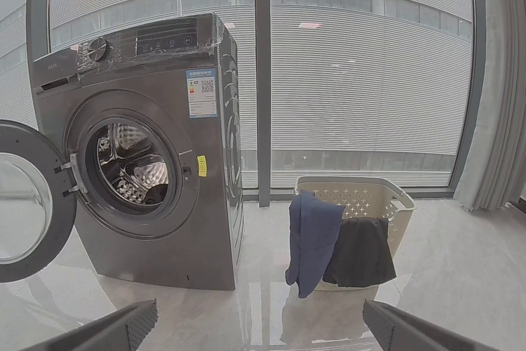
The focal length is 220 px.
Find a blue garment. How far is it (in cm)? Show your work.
Position in the image: (315, 219)
Edge pixels: (290, 241), (332, 252)
Apparent span = √((332 − 290)² + (252 − 241)²) = 43 px
Actual span ≈ 12.0 cm
Distance = focal length × actual span / apparent span = 220 × 12.0 / 43 = 61.4 cm
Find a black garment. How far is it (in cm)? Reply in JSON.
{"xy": [361, 260], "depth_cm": 59.8}
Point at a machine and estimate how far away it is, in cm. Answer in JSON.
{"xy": [138, 143], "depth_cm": 84.0}
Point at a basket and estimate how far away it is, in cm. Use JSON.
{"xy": [363, 196], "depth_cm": 81.8}
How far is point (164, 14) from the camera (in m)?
0.985
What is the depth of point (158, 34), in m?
0.409
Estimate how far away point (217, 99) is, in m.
0.476
